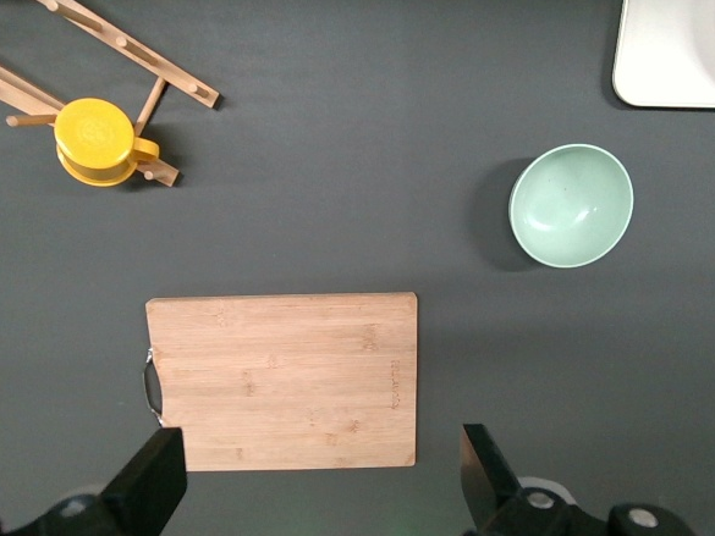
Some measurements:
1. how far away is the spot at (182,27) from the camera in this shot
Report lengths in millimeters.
It's about 517 mm away.
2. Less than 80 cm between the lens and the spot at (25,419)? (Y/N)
Y.
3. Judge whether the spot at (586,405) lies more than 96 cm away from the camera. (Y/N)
N.
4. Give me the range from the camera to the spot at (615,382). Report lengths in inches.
Looks like 24.4 in.
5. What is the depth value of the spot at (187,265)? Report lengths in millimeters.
Depth: 575 mm.
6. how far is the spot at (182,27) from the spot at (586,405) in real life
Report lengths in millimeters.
Just about 676 mm.
